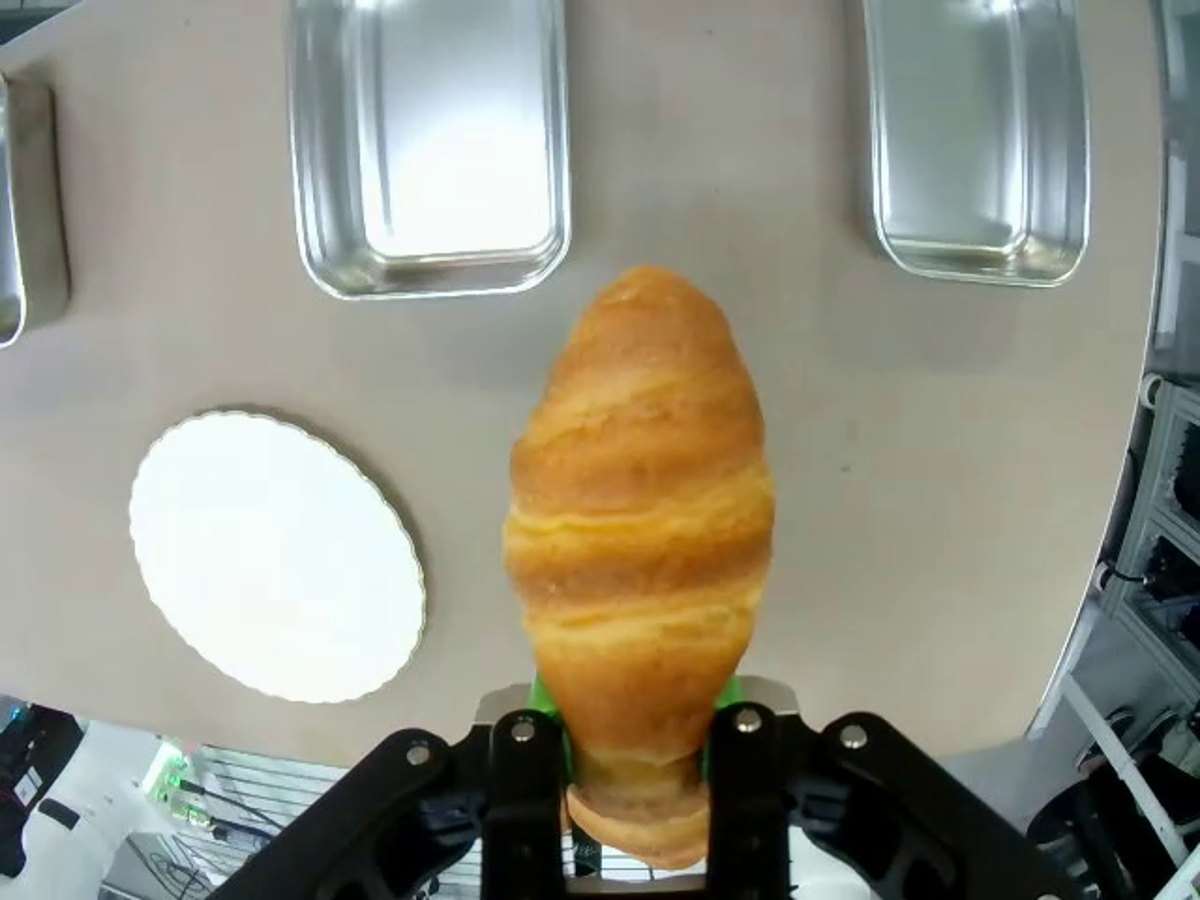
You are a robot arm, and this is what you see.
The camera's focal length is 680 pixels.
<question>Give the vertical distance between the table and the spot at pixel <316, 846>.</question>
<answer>0.295 m</answer>
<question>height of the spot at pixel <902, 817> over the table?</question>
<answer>0.293 m</answer>
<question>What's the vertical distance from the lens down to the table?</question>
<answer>0.352 m</answer>
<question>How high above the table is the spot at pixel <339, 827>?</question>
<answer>0.290 m</answer>
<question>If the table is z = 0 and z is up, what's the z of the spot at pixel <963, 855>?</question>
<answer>0.304 m</answer>
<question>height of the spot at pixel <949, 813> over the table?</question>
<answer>0.295 m</answer>
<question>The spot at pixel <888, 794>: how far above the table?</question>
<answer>0.289 m</answer>
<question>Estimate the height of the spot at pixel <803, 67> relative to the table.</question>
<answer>0.000 m</answer>
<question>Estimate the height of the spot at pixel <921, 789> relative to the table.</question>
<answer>0.289 m</answer>
